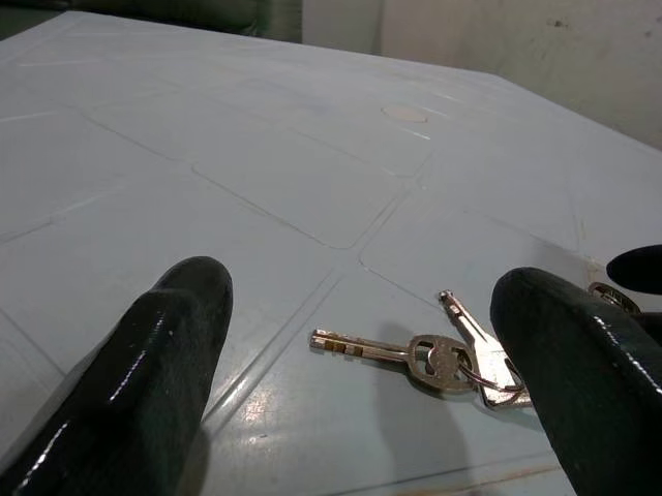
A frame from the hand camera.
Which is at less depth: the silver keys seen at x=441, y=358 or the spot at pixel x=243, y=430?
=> That would be the spot at pixel x=243, y=430.
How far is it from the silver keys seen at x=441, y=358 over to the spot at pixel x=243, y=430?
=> About 67mm apart.
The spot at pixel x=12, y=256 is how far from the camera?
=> Somewhere near 144mm.
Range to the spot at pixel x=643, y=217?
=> 299mm.
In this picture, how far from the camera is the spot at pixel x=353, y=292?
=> Maybe 164mm.
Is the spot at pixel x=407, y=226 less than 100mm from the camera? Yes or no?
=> no
